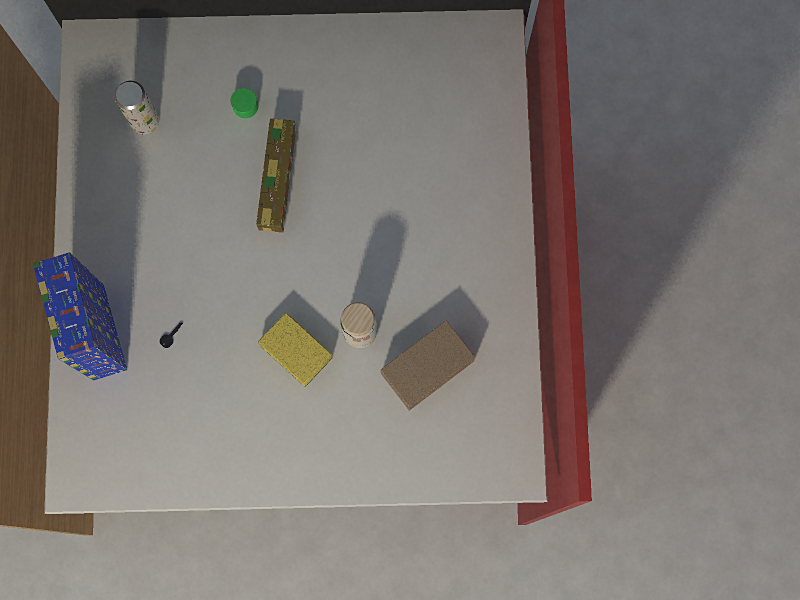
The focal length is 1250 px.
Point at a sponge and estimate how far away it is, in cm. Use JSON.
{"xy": [295, 349], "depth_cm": 215.1}
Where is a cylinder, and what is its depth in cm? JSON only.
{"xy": [244, 103], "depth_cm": 225.0}
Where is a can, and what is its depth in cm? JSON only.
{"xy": [136, 107], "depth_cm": 214.4}
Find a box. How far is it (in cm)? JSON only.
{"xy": [79, 317], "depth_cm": 196.3}
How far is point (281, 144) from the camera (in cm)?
222.2
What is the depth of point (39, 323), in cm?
258.8
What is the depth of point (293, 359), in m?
2.148
